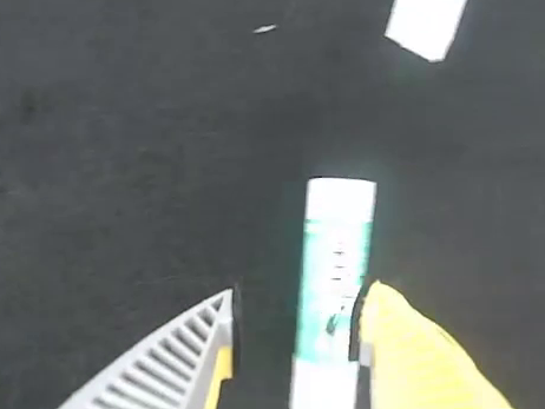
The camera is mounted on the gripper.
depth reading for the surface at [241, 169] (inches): 7.2
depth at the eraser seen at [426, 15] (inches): 7.4
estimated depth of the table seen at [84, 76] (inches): 6.4
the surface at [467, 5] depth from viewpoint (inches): 7.5
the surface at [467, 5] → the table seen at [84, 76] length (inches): 5.3
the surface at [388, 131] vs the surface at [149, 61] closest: surface at [149, 61]
